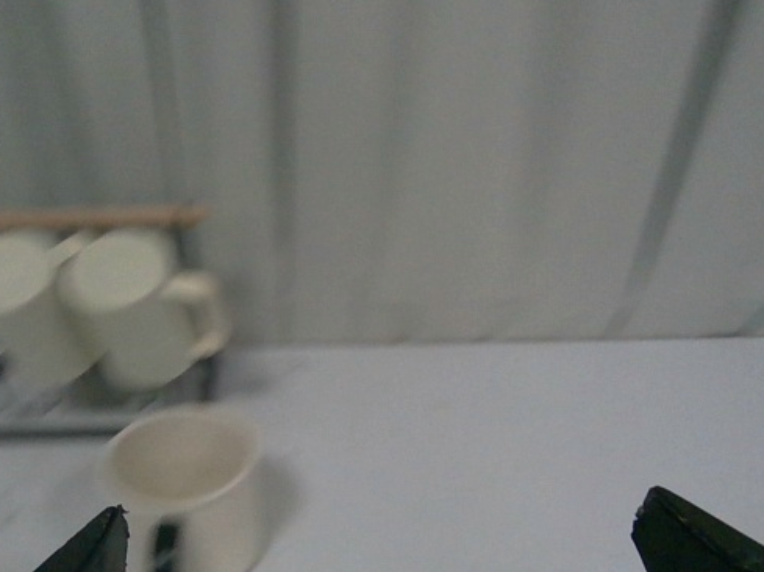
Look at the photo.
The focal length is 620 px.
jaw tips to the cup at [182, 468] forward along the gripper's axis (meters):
0.28
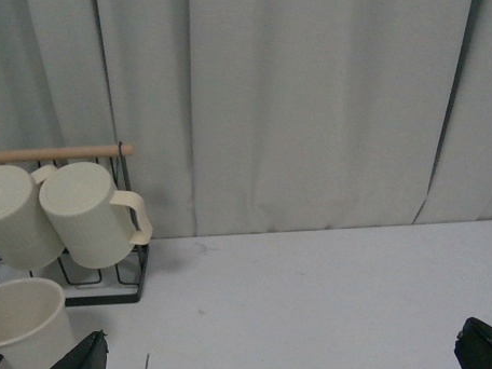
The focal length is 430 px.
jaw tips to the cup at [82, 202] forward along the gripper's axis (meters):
0.31
